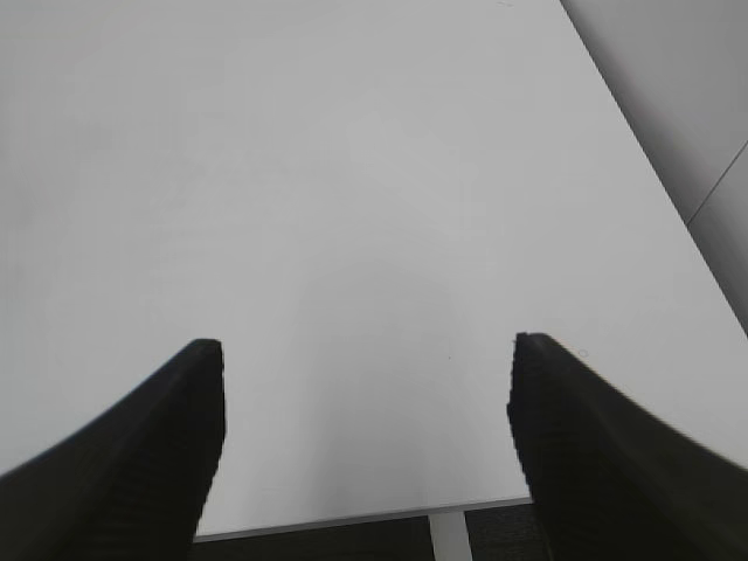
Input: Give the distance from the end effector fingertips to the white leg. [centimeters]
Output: That's about 24.9 cm.
